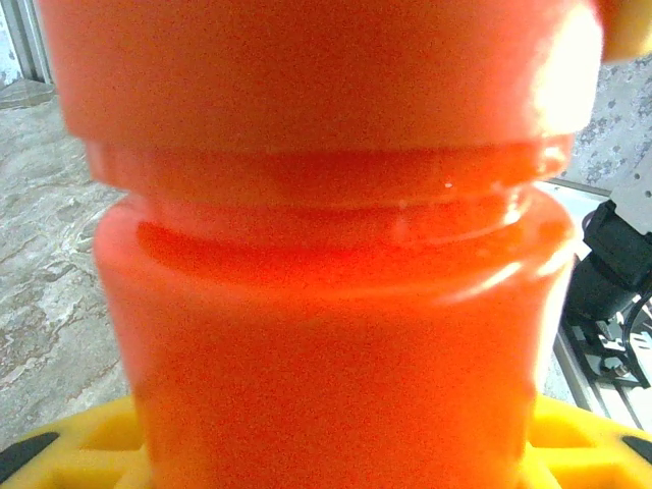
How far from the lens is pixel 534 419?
2.79 inches

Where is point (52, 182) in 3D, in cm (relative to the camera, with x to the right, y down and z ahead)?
(-30.0, -6.7, 42.7)

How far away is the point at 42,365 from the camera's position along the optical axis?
0.289 meters

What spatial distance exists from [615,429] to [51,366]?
343 mm

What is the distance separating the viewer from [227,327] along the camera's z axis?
4.7 centimetres

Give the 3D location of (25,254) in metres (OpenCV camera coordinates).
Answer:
(-0.274, 0.008, 0.354)

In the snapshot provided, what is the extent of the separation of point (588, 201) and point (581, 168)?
6.3cm

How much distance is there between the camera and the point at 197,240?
5.3cm

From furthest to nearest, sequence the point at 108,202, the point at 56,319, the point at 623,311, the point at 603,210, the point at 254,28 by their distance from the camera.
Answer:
the point at 623,311, the point at 108,202, the point at 603,210, the point at 56,319, the point at 254,28

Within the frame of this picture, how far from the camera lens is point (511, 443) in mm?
60

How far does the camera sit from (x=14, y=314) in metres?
0.312

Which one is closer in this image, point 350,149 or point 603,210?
point 350,149

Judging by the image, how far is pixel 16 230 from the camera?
0.371 meters

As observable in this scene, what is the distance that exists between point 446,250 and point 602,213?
42.9cm

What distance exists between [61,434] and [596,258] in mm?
491

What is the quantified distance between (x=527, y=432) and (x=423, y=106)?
0.055 meters

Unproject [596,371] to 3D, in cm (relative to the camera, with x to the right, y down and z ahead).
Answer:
(26.9, 12.8, 40.0)

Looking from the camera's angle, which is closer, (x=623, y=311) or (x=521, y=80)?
(x=521, y=80)

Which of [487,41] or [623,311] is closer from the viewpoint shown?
[487,41]

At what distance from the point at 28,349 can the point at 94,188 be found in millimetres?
201

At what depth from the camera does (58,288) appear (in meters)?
0.337

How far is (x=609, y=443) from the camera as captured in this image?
0.204ft

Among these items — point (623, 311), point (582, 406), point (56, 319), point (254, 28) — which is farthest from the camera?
point (623, 311)
